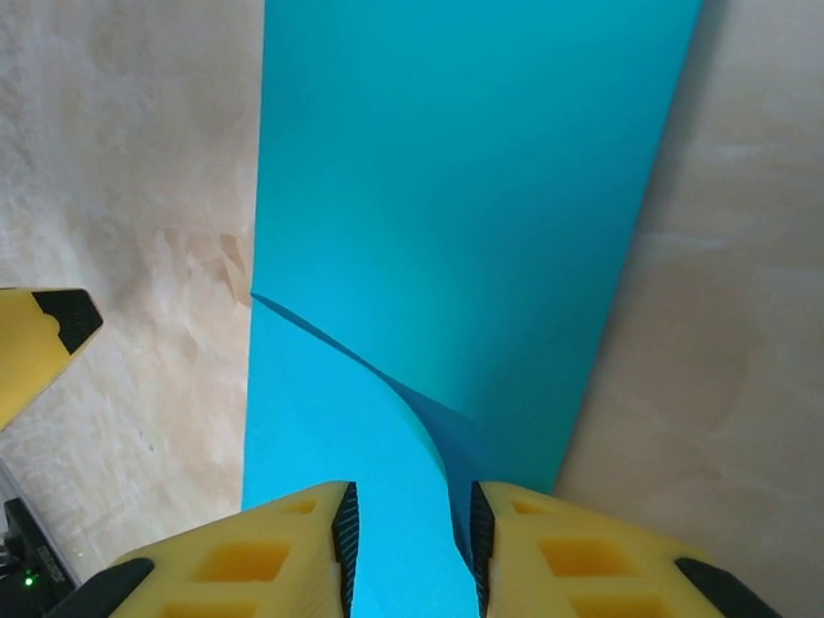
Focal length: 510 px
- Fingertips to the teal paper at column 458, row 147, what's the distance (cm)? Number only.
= 6.7
